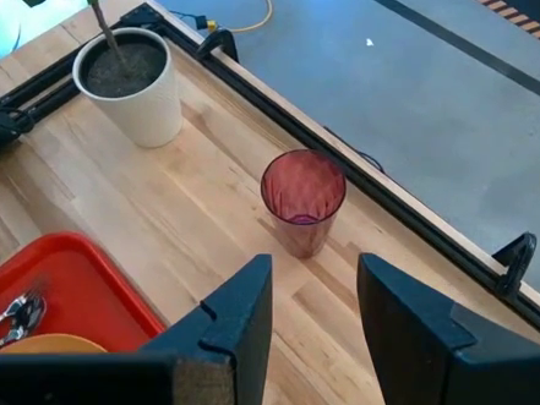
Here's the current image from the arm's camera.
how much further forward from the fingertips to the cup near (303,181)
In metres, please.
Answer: 0.329 metres
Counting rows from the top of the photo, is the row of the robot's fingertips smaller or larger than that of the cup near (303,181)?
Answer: larger
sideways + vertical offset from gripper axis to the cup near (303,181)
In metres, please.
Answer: 0.013 metres right; 0.080 metres down
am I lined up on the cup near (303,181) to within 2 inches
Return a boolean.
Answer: false
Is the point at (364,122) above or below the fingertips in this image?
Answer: above
